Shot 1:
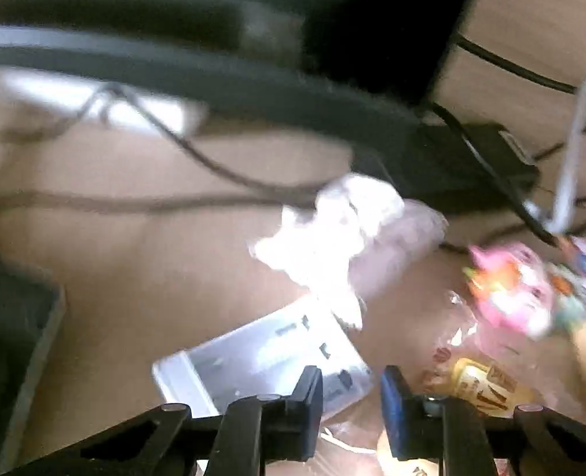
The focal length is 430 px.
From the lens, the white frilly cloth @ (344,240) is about 15.7 centimetres away.
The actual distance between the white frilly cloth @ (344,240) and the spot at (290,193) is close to 7.4 centimetres.
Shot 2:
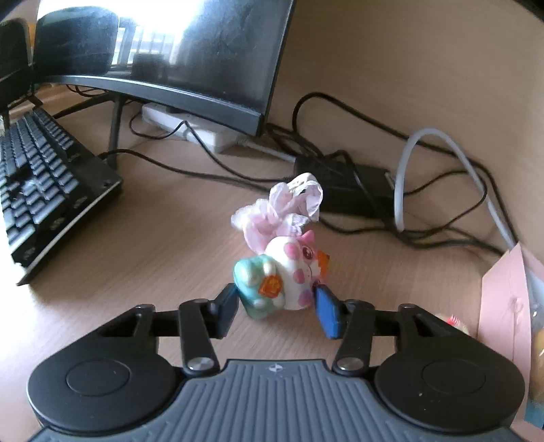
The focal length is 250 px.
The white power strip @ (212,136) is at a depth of 28.9 centimetres.
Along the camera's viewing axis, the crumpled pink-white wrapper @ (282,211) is 17.9 centimetres out.
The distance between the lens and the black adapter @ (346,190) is 23.0 centimetres.
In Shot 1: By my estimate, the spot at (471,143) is 21.4 centimetres from the camera.
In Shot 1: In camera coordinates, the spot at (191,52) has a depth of 11.3 centimetres.
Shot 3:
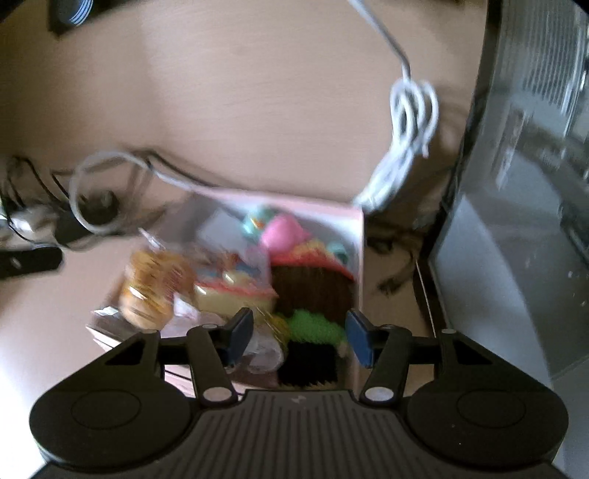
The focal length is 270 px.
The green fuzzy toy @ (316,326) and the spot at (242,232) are 13.1 centimetres apart.
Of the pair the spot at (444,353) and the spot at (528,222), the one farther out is the spot at (528,222).
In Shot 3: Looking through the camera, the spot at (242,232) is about 27.8 centimetres away.
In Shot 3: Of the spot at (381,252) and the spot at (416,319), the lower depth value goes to the spot at (416,319).
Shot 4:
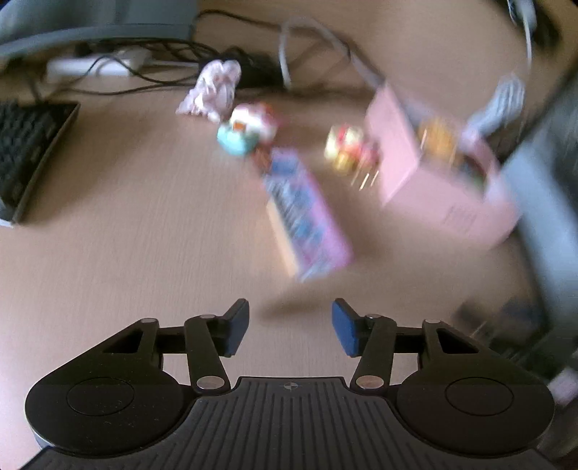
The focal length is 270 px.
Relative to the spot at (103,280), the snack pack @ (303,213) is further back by 5.1 centimetres.
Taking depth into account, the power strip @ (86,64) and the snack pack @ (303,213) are 37.2 centimetres apart.
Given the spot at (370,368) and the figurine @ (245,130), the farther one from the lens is the figurine @ (245,130).
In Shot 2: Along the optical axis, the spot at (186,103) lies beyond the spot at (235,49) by 3.5 centimetres.
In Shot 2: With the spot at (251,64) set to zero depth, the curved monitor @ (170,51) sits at 2.3 centimetres.
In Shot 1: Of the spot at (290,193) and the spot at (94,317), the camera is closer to the spot at (94,317).
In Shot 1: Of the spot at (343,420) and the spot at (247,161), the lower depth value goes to the spot at (343,420).
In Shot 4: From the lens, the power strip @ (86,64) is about 23.7 centimetres away.
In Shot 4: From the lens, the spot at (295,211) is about 20.0 centimetres away.
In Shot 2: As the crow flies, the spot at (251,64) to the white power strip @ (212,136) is 16.4 centimetres.
